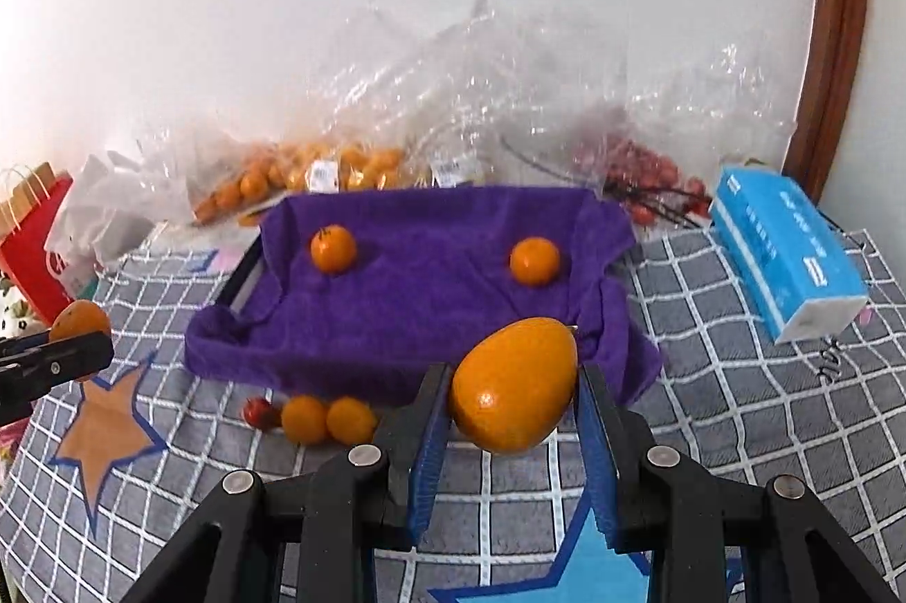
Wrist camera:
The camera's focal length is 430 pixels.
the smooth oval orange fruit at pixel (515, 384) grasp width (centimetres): 2.9
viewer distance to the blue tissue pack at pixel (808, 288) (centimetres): 25.1
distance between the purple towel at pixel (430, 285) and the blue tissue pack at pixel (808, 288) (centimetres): 29.5
